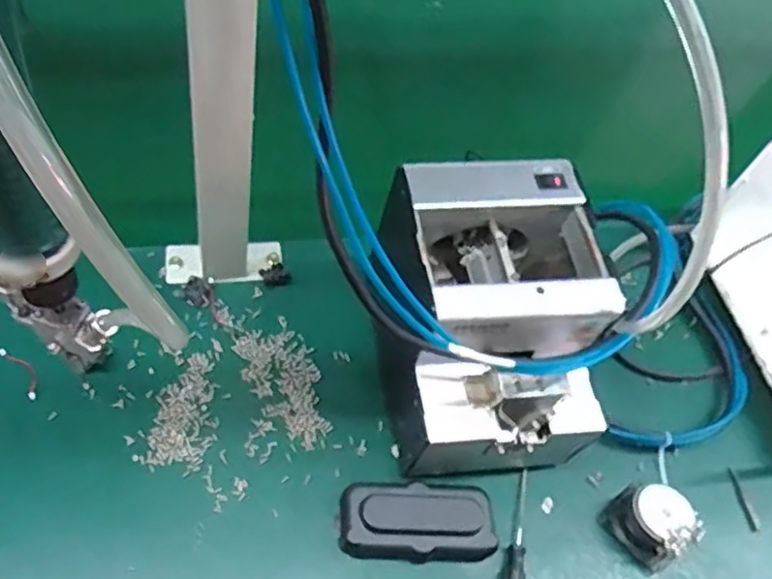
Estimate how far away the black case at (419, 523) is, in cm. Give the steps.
Endpoints: (340, 524), (493, 524)
Physical size: about 11.0 cm
Apparent size = 493 - 340 = 153 px
Focal length: about 690 px
Depth = focal length * physical size / apparent size = 690 * 11.0 / 153 = 49.6 cm
